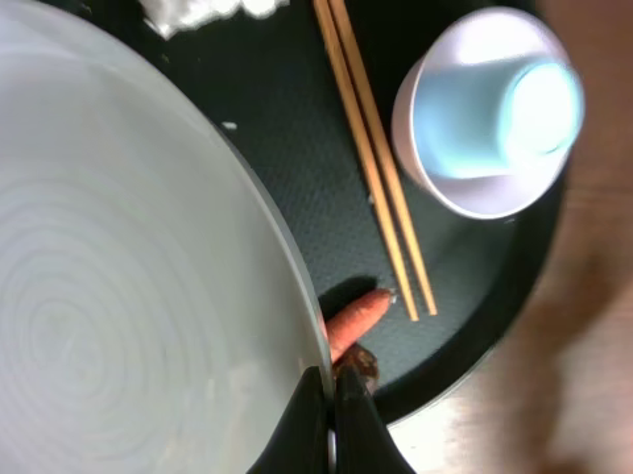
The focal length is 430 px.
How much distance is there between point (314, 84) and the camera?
0.27 m

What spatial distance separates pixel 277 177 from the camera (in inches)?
10.61

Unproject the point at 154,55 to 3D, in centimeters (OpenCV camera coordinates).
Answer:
(-8.8, -9.9, 23.7)

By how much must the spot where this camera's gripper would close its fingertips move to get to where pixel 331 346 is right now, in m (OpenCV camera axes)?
(0.007, 0.038, 0.184)

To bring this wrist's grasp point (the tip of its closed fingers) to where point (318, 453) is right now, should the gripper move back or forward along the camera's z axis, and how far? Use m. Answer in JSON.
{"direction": "back", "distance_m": 0.032}

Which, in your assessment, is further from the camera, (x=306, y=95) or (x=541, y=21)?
(x=541, y=21)

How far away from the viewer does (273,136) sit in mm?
264

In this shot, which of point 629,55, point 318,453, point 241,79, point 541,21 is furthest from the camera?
point 629,55

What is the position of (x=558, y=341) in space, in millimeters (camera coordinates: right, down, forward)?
(217, 94, 372)

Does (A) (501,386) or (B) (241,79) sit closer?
(B) (241,79)

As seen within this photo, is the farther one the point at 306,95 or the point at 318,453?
the point at 306,95

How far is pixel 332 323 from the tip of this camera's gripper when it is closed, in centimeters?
19.2

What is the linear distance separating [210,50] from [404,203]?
155 millimetres

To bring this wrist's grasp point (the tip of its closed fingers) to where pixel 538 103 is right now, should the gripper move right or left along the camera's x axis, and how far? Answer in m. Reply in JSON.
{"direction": "right", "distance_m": 0.108}

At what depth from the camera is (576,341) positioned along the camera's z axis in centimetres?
37.9

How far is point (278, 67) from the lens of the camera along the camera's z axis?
0.847 feet

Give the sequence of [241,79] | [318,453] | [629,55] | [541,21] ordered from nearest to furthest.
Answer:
[318,453] < [241,79] < [541,21] < [629,55]

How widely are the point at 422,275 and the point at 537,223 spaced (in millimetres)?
107

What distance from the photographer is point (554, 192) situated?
328mm

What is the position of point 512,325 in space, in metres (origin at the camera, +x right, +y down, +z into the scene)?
(0.157, 0.071, 0.335)

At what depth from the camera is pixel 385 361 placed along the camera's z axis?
0.31 meters

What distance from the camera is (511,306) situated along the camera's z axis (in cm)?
33.7

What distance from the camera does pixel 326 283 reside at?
0.29 m

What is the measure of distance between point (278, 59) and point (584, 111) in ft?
0.84

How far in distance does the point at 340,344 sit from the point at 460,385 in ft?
0.37

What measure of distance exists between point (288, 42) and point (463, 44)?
10.2 centimetres

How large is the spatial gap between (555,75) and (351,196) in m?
0.14
